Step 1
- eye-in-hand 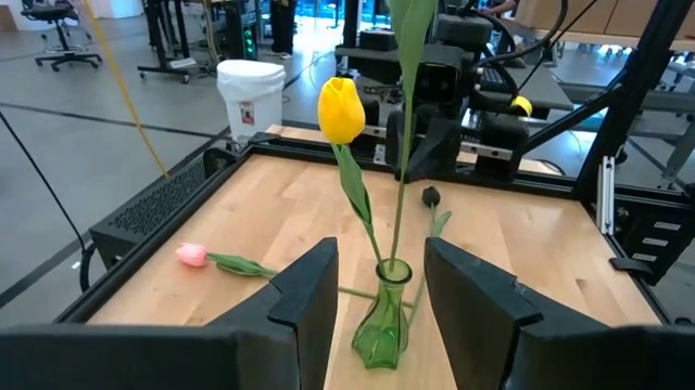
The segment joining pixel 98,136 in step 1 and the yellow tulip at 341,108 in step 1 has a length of 3.41 m.
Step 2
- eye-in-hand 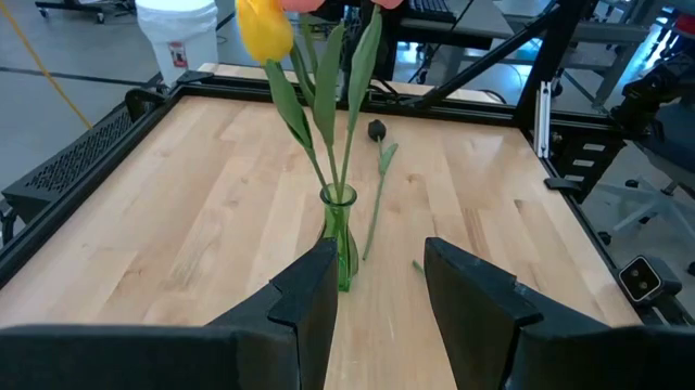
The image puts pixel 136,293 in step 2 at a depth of 0.38 m.
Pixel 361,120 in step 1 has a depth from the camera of 0.24 m.
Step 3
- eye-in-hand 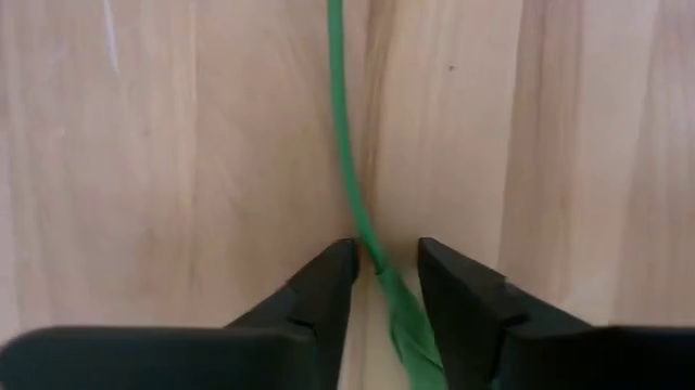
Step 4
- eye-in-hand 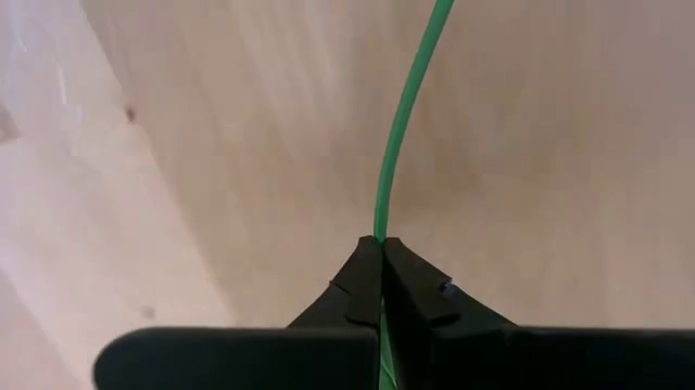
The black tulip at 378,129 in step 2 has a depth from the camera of 0.67 m.
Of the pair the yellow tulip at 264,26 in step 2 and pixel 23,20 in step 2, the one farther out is pixel 23,20 in step 2.
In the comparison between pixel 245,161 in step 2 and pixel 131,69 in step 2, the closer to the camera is pixel 245,161 in step 2.
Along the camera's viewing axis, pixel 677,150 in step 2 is 1.47 m out.
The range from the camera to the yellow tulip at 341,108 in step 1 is 0.23 m.
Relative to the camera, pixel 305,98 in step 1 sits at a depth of 3.75 m.
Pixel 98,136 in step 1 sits 2.88 m from the camera.
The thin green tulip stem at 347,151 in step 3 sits 0.09 m from the camera.
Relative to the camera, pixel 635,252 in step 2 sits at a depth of 1.64 m.
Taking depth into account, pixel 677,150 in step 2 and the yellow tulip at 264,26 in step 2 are 1.92 m apart.
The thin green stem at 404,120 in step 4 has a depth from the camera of 0.11 m.
